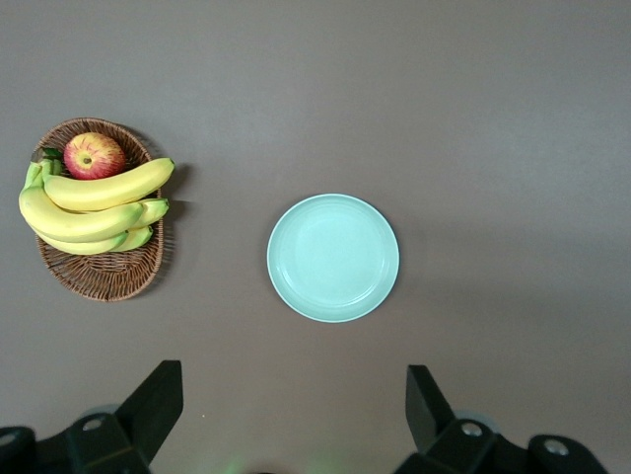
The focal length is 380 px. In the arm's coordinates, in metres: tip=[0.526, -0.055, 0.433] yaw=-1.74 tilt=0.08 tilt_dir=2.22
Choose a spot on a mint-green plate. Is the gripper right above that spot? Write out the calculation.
Mint-green plate: pixel (331, 249)
Spot straight below the gripper: (327, 240)
Error right in the image ≈ 0.005 m
Error up in the image ≈ -0.014 m
Image right, in the arm's axes = (cos(yaw), sin(yaw)) = (cos(-1.74), sin(-1.74)) = (-0.168, -0.986)
Image up, in the arm's axes = (-sin(yaw), cos(yaw)) = (0.986, -0.168)
Move = error right * image right + error up * image up = 0.005 * (-0.168, -0.986) + (-0.014) * (0.986, -0.168) = (-0.015, -0.003) m
New position = tip + move = (0.526, -0.055) + (-0.015, -0.003) = (0.511, -0.058) m
Length of the move = sqrt((-0.015)^2 + (-0.003)^2) = 0.015 m
Lined up (within 0.02 m)? 0.015 < 0.02, so yes
